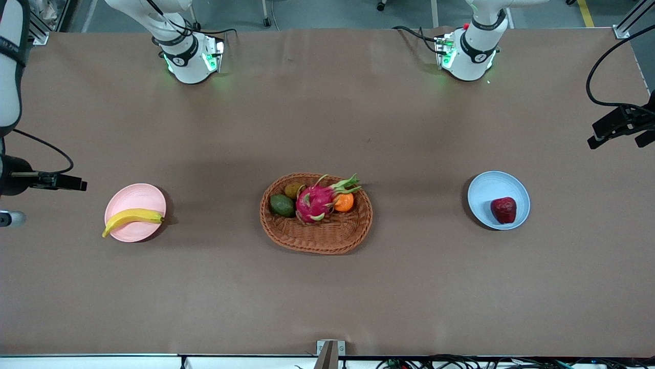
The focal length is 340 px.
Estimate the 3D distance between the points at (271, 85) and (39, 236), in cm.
92.1
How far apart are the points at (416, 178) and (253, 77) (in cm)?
72.6
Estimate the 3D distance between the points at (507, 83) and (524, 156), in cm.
30.8
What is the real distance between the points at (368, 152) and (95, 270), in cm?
95.7
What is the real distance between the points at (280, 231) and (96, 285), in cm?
58.4
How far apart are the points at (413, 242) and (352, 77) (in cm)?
65.3
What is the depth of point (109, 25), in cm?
247.6
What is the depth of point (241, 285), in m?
1.031
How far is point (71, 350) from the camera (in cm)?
97.4
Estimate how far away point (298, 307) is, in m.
1.007
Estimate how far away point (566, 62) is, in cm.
130.7
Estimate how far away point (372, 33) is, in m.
1.367
